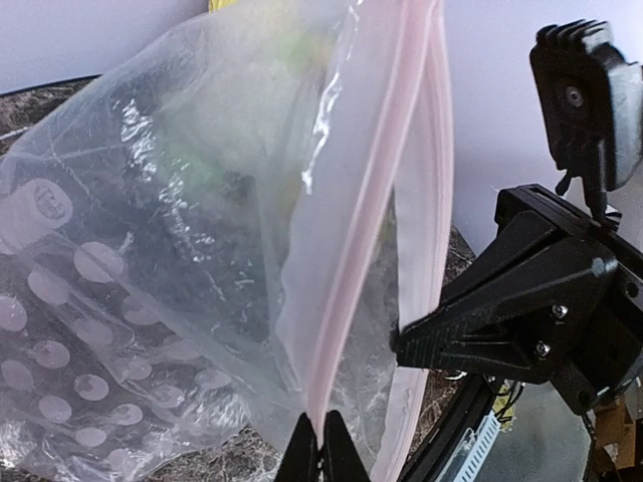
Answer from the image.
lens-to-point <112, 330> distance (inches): 11.3
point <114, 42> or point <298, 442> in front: point <298, 442>
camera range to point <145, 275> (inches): 13.1
